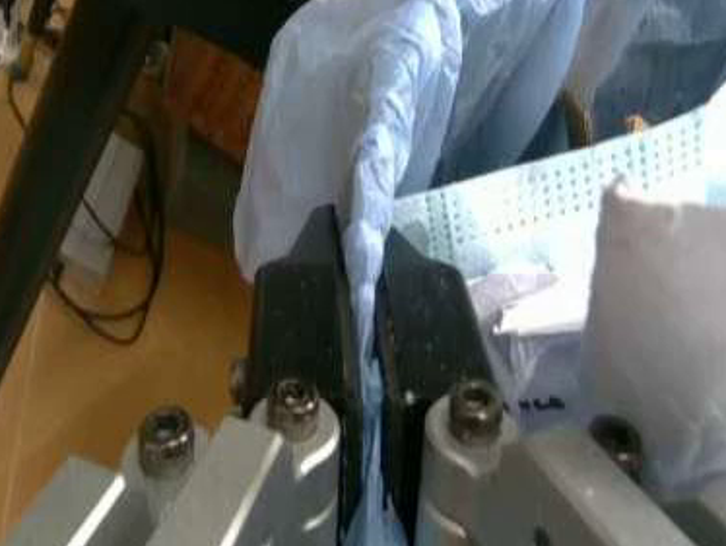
<question>what depth is the spot at x=224, y=119 at
I need it in centimetres.</question>
<answer>109.5</answer>
<question>Is the spot at x=480, y=511 set back farther from the camera than the spot at x=158, y=90? Write 1 for yes and 0 for no.</question>
<answer>0</answer>
<question>Work out which of the spot at x=297, y=432 and the spot at x=18, y=238 is closer to the camera.</question>
<answer>spot at x=297, y=432</answer>
